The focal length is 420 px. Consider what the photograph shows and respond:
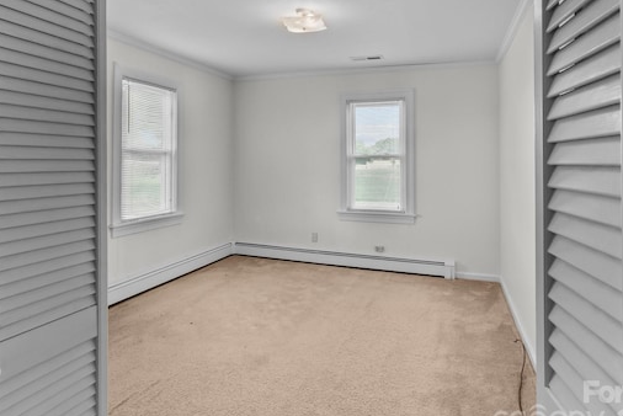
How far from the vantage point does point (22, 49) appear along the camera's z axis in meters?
0.99

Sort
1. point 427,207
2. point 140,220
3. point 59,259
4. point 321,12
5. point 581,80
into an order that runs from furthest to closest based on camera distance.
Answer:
point 427,207 → point 140,220 → point 321,12 → point 59,259 → point 581,80

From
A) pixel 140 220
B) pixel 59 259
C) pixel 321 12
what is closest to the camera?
pixel 59 259

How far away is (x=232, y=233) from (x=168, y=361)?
10.7 ft

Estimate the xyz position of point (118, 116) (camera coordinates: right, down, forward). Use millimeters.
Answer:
(-1817, -869, 3939)

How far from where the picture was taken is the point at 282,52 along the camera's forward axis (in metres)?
4.50

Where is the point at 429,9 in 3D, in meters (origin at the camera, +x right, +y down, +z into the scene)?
(0.91, -1.54, 3.16)

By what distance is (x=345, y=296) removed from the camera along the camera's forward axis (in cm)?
431

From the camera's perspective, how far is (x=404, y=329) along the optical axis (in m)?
3.45

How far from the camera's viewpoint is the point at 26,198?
3.34 ft

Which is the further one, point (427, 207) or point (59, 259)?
point (427, 207)

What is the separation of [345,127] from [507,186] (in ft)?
6.94

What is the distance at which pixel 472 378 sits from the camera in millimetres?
2634

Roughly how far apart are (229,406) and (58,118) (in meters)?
1.82

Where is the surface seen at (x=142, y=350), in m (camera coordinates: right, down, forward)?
(-1.20, 1.01, 3.04)

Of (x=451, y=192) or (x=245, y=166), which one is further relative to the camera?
(x=245, y=166)

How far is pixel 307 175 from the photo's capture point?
5.64 m

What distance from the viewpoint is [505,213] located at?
4319mm

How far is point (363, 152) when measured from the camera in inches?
210

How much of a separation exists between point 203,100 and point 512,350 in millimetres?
4287

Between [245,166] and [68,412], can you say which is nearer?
[68,412]

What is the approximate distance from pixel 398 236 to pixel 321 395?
119 inches

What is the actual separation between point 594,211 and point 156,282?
450 cm
